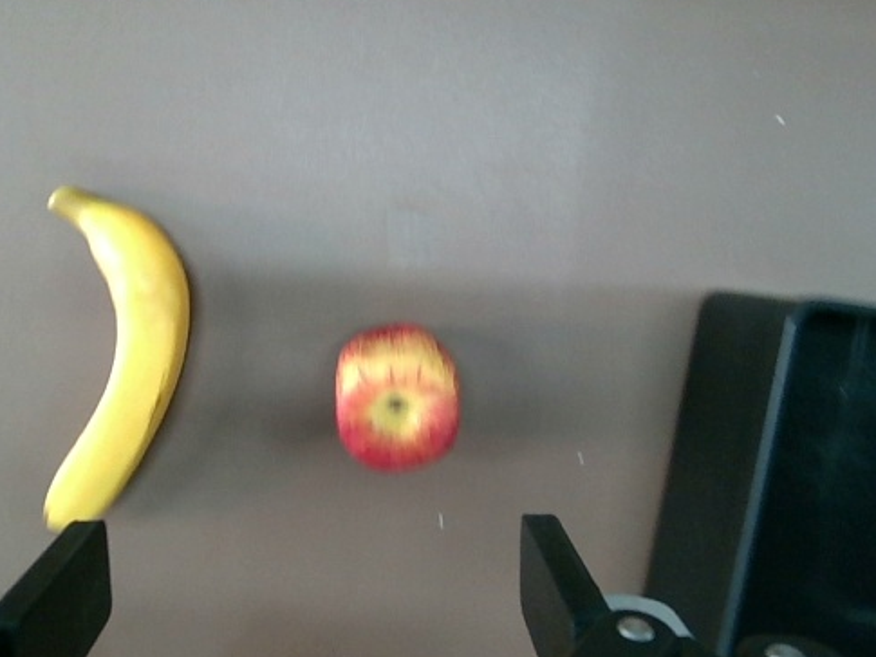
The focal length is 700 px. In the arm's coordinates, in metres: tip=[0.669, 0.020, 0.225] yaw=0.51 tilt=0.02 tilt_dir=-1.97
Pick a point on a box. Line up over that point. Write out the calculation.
Box: at (837, 481)
Where the gripper would land: (351, 351)
Error right in the picture ≈ 0.280 m
Error up in the picture ≈ -0.090 m
Picture right, in the arm's axes = (cos(yaw), sin(yaw)) = (cos(0.51), sin(0.51)) = (0.873, 0.488)
Picture up, in the arm's axes = (-sin(yaw), cos(yaw)) = (-0.488, 0.873)
Move = error right × picture right + error up × picture up = 0.280 × (0.873, 0.488) + (-0.090) × (-0.488, 0.873) = (0.288, 0.058) m
Target = tip + move = (0.669, 0.020) + (0.288, 0.058) = (0.957, 0.078) m
Length of the move = √(0.288² + 0.058²) = 0.294 m
Lined up before the move (within 0.02 m)? 0.294 ≥ 0.02, so no
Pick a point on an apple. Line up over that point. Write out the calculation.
Apple: at (396, 397)
Where the gripper would land: (351, 351)
Error right in the picture ≈ 0.022 m
Error up in the picture ≈ -0.020 m
Picture right, in the arm's axes = (cos(yaw), sin(yaw)) = (cos(0.51), sin(0.51)) = (0.873, 0.488)
Picture up, in the arm's axes = (-sin(yaw), cos(yaw)) = (-0.488, 0.873)
Move = error right × picture right + error up × picture up = 0.022 × (0.873, 0.488) + (-0.020) × (-0.488, 0.873) = (0.029, -0.007) m
Target = tip + move = (0.669, 0.020) + (0.029, -0.007) = (0.698, 0.013) m
Length of the move = √(0.029² + (-0.007)²) = 0.030 m
Lined up before the move (within 0.02 m)? 0.030 ≥ 0.02, so no
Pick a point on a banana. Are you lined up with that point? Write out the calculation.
Banana: at (130, 352)
Where the gripper would land: (351, 351)
Error right in the picture ≈ -0.118 m
Error up in the picture ≈ -0.002 m
Picture right, in the arm's axes = (cos(yaw), sin(yaw)) = (cos(0.51), sin(0.51)) = (0.873, 0.488)
Picture up, in the arm's axes = (-sin(yaw), cos(yaw)) = (-0.488, 0.873)
Move = error right × picture right + error up × picture up = -0.118 × (0.873, 0.488) + (-0.002) × (-0.488, 0.873) = (-0.102, -0.059) m
Target = tip + move = (0.669, 0.020) + (-0.102, -0.059) = (0.567, -0.039) m
Length of the move = √((-0.102)² + (-0.059)²) = 0.118 m
Lined up (within 0.02 m)? 0.118 ≥ 0.02, so no
